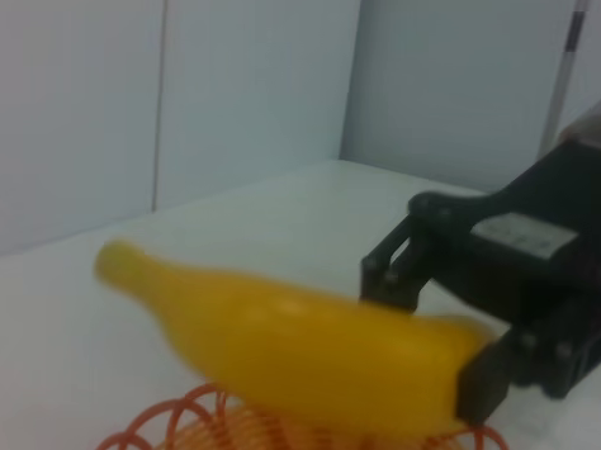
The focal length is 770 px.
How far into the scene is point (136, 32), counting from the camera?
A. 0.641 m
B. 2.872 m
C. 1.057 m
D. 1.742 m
A
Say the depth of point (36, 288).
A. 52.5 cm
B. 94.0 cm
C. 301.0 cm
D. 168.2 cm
A
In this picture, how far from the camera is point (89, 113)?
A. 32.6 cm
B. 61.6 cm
B
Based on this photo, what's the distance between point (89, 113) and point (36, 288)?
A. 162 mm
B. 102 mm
A
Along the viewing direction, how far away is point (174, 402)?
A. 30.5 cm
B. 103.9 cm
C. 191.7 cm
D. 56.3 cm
A
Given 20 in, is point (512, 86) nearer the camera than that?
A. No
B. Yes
A
